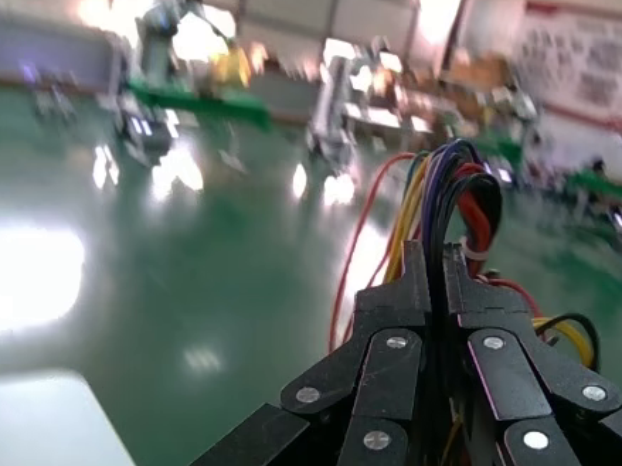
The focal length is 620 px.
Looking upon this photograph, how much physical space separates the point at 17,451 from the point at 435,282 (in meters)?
1.00

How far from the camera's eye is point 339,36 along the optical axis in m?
7.46

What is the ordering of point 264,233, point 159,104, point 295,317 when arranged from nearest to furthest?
point 295,317, point 264,233, point 159,104

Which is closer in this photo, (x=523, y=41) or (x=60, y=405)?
(x=60, y=405)

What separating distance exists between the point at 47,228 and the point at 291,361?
5.233 feet

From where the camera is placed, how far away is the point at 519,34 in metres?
7.53

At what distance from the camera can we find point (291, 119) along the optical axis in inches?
283.44

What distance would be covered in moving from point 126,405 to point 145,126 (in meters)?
3.92

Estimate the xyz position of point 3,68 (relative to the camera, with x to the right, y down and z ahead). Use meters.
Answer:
(-2.781, -1.499, 6.108)

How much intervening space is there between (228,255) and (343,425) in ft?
11.72

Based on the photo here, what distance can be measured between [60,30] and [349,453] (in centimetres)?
682.8

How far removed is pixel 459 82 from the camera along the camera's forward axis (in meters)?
7.77

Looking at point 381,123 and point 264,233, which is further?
point 381,123

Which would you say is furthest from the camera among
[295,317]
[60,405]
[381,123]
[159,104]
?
[381,123]

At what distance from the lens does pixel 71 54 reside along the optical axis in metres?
6.30

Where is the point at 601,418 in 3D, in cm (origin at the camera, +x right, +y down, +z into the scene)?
(4.5, 2.9, 9.0)

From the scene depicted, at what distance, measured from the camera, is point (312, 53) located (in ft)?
24.11

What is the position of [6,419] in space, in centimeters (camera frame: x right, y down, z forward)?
(-48.0, 30.0, 103.9)

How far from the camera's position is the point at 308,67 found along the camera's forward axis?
24.153ft

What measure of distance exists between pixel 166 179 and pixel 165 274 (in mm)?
1684

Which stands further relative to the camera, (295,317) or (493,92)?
(493,92)

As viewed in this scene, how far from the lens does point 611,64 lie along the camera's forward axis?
6565mm

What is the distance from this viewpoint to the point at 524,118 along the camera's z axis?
7151 mm
